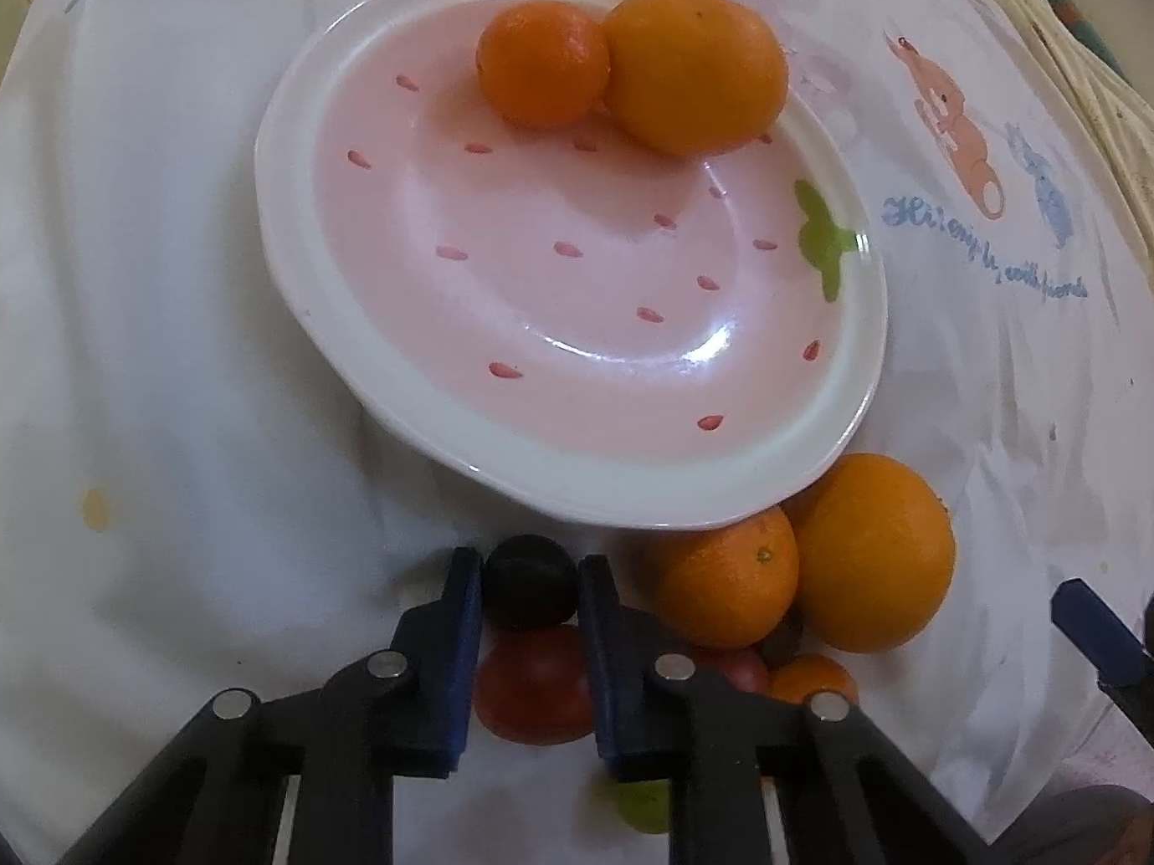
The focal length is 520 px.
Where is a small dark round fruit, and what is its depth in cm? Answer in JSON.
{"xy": [531, 579], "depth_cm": 11.4}
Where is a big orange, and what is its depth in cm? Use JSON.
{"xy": [722, 586], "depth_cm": 11.3}
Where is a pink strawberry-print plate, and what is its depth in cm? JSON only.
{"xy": [624, 337], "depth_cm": 14.3}
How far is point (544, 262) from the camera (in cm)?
14.0
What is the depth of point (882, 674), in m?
0.14
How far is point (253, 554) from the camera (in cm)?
10.4
